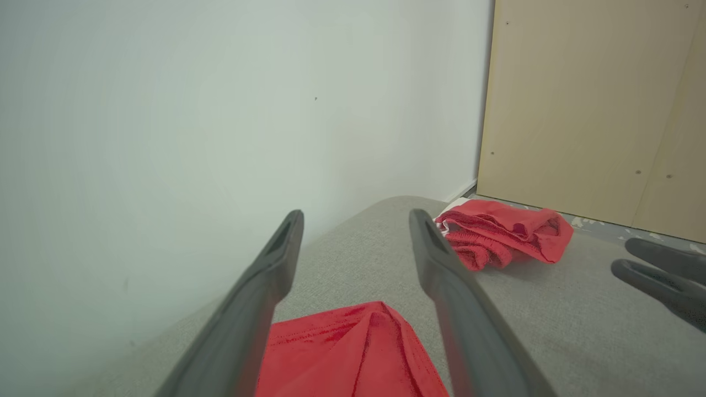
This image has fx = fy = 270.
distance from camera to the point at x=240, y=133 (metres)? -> 0.452
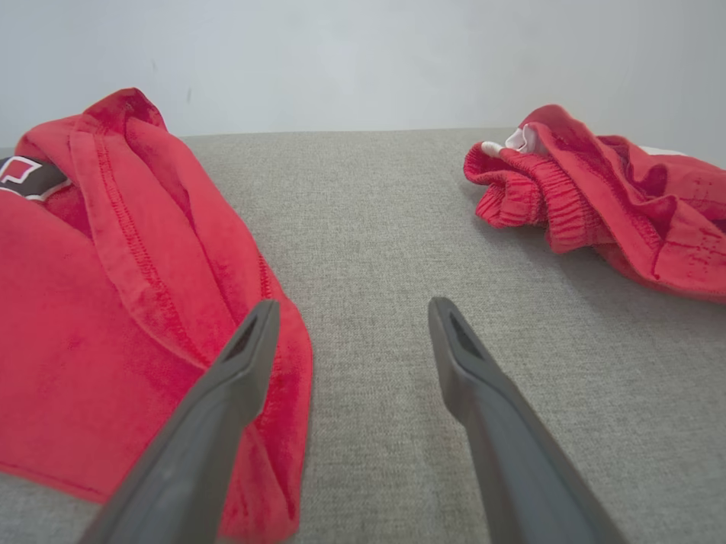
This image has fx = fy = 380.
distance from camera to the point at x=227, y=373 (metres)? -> 0.083
